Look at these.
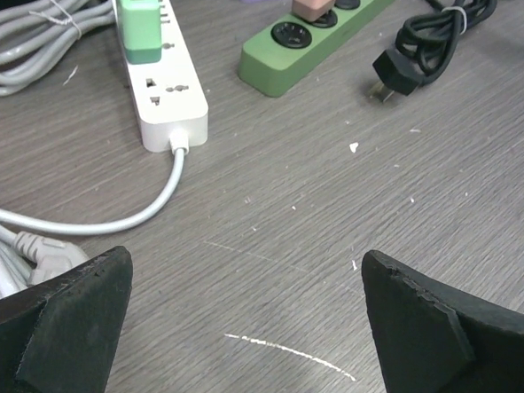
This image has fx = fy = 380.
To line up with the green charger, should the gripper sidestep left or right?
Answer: left
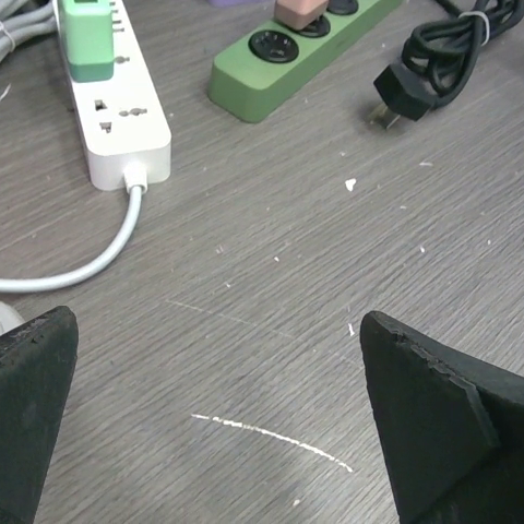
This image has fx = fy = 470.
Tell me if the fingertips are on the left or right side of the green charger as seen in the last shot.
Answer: right
